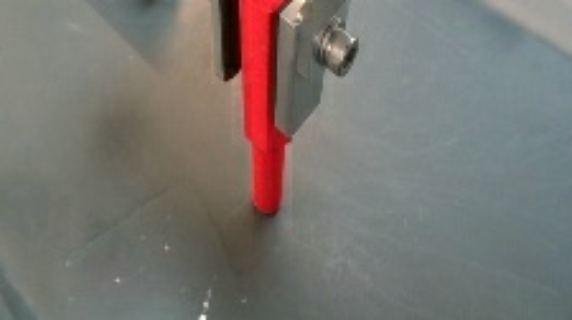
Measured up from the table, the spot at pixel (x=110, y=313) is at 0 centimeters.
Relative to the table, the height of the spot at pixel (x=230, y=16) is 9 centimeters.
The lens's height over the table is 19 centimeters.
